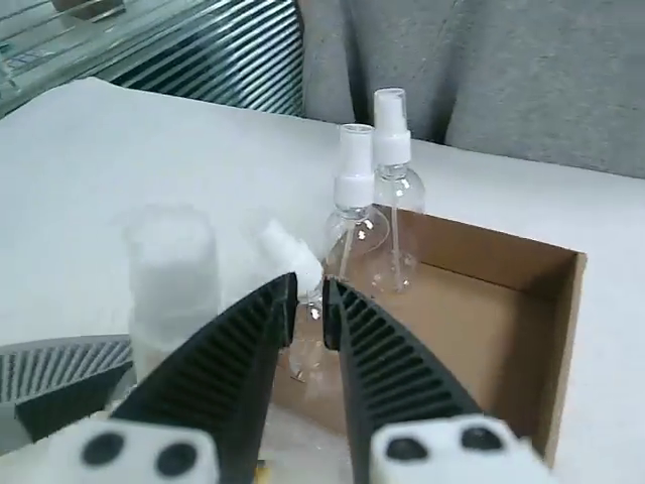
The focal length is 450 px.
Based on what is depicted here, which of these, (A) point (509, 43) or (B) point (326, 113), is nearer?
(A) point (509, 43)

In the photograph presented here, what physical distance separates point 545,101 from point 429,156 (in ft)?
0.508

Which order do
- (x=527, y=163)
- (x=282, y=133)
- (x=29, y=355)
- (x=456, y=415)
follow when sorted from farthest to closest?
1. (x=282, y=133)
2. (x=527, y=163)
3. (x=29, y=355)
4. (x=456, y=415)

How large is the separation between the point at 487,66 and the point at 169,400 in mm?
399

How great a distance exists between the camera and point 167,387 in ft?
0.300

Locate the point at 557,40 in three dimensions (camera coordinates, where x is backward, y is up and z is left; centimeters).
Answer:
(-36.3, 16.0, -17.9)

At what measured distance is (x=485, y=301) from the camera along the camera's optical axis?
35.7cm

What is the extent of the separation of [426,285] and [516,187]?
17.8 cm

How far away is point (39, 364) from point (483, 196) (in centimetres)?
41.6

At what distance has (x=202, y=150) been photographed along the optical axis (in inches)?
24.26

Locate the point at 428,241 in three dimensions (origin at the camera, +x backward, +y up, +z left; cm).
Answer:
(-36.2, 0.1, -7.6)

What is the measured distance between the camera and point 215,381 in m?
0.095

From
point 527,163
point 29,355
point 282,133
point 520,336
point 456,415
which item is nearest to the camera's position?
point 456,415

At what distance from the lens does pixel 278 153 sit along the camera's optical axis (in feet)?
1.929

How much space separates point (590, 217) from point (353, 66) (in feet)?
0.945

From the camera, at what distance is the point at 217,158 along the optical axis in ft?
1.959

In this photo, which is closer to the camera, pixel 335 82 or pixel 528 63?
pixel 528 63

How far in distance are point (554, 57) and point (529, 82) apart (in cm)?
2.7

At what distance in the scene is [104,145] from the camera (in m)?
0.653

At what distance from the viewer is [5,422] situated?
0.139 meters

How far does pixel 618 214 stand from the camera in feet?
1.408

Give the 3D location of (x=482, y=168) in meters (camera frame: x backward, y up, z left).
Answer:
(-0.502, 0.081, -0.164)
